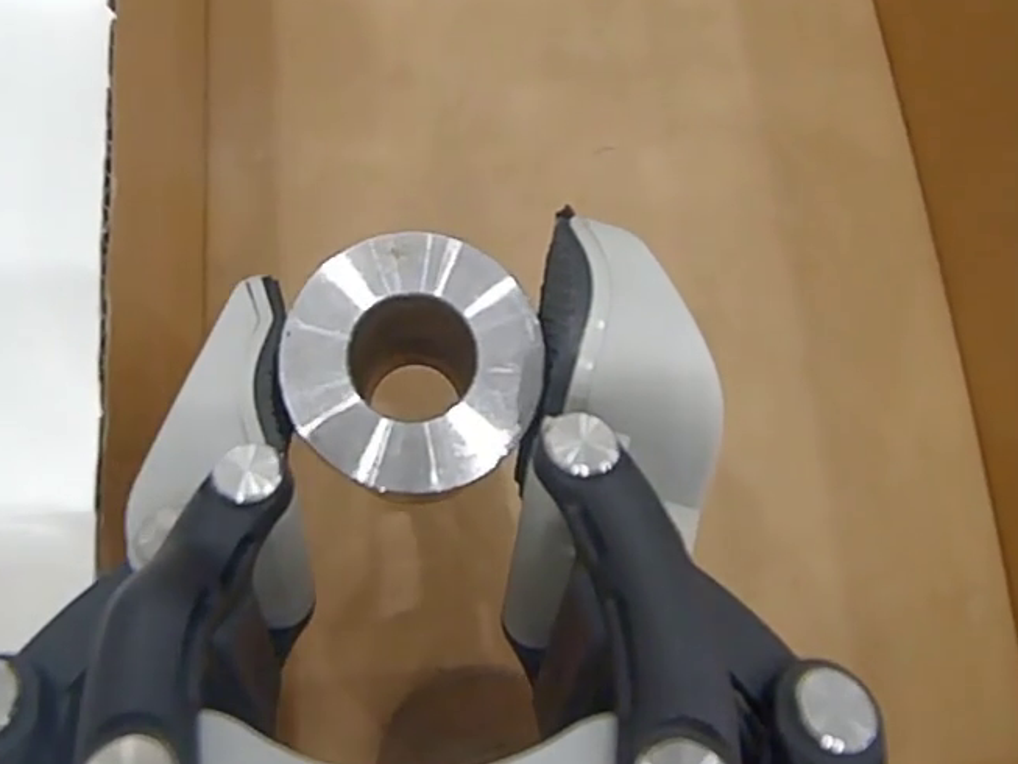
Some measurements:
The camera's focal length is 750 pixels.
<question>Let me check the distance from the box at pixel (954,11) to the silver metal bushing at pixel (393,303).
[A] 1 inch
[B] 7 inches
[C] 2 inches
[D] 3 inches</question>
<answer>B</answer>
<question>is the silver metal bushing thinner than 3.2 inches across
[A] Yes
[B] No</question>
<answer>A</answer>
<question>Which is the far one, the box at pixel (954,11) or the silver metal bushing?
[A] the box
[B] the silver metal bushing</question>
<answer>A</answer>
